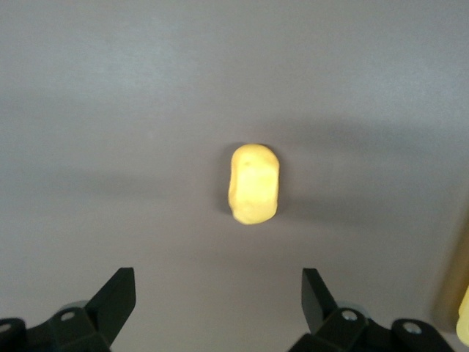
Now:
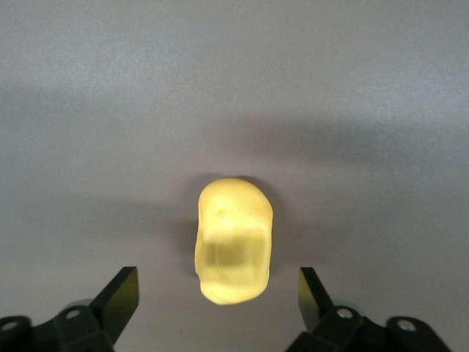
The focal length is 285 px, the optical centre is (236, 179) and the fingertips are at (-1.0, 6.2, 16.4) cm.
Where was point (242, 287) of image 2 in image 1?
[260, 210]
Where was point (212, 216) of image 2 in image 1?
[241, 165]
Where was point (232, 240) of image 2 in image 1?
[255, 179]
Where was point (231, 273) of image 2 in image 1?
[254, 201]
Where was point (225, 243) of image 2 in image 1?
[250, 181]
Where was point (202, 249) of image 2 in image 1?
[236, 188]
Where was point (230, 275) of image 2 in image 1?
[253, 202]
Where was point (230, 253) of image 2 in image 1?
[253, 188]
